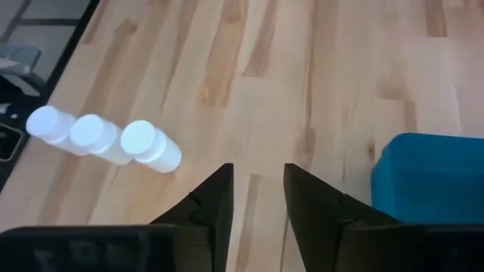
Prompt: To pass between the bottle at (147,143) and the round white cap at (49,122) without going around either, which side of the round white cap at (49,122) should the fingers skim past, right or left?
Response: Right.

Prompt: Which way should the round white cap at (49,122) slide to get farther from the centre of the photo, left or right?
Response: Left.

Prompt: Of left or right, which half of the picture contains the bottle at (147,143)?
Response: Left.

